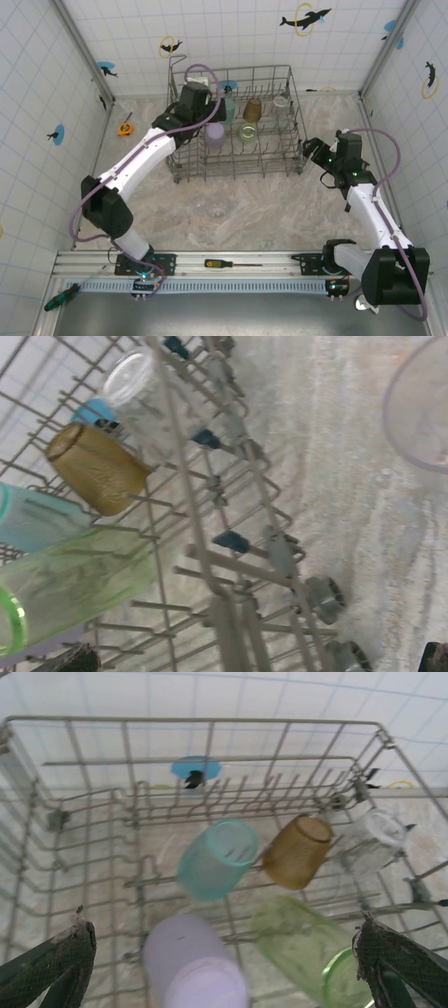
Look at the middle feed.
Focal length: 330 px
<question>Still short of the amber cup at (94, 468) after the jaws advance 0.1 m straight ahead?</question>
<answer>yes</answer>
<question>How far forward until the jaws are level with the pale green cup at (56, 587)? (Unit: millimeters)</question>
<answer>The forward distance from the fingertips along the approach axis to the pale green cup at (56, 587) is 143 mm.</answer>
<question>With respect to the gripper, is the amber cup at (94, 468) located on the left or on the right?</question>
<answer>To grasp the amber cup at (94, 468), the jaws have to slide left.</answer>
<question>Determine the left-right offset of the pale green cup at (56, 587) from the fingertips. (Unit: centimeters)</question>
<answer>In the left-right direction, the pale green cup at (56, 587) is displaced from the claw by 15.5 cm left.</answer>
